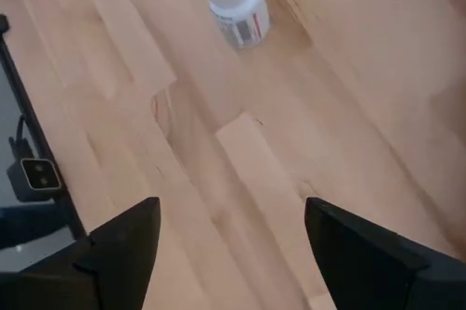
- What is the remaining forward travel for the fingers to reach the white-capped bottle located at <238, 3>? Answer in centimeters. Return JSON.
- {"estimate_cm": 18.4}
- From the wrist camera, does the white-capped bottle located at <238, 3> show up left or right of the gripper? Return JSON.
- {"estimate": "right"}
